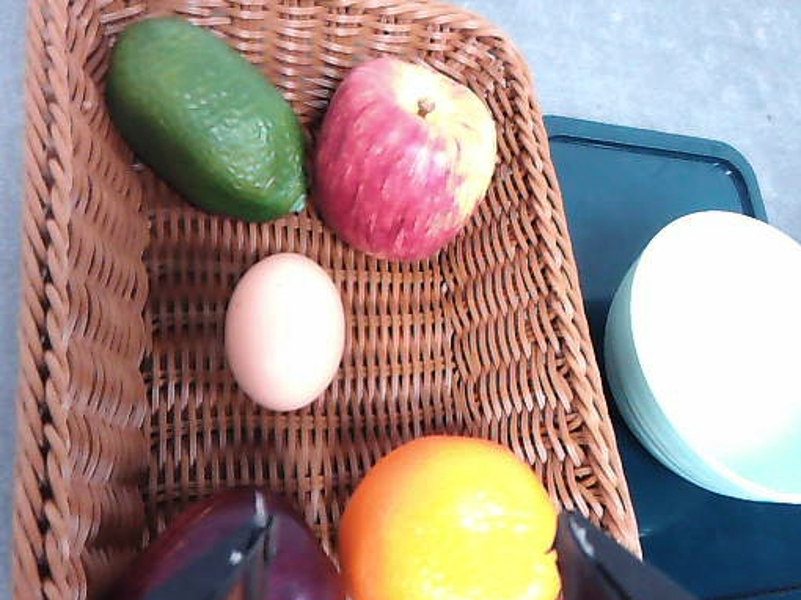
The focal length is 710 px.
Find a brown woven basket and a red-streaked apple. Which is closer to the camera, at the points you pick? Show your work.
Brown woven basket: at (470, 344), depth ≈ 31.3 cm
Red-streaked apple: at (407, 137), depth ≈ 25.8 cm
Compare the depths: 25.8 < 31.3
Closer: red-streaked apple
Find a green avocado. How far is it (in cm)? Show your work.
Position in the image: (193, 109)
Edges: (158, 174), (260, 72)
Span in pixels = sqrt((260 - 158)^2 + (174 - 72)^2) = 144 px
Physical span ≈ 5.4 cm
Distance = focal length * physical span / span in pixels = 710 * 5.4 / 144 = 26.6 cm
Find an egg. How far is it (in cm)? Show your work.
Position in the image: (285, 325)
Edges: (285, 253), (285, 410)
Span in pixels = 410 - 253 = 157 px
Physical span ≈ 5.8 cm
Distance = focal length * physical span / span in pixels = 710 * 5.8 / 157 = 26.2 cm
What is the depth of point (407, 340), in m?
0.313
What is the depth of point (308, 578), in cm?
20.8
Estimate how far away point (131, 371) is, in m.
0.253
